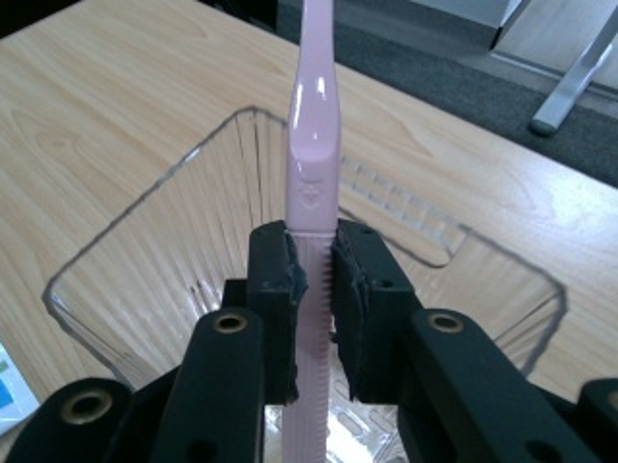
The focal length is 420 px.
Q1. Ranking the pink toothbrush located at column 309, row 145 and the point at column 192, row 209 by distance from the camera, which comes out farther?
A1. the point at column 192, row 209

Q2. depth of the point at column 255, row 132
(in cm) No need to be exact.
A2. 15 cm

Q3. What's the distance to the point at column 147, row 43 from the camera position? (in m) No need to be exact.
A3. 0.36 m

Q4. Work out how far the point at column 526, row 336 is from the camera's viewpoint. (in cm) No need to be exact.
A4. 11 cm

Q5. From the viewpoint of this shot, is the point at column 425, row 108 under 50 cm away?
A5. yep

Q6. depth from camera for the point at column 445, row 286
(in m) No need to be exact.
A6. 0.14 m

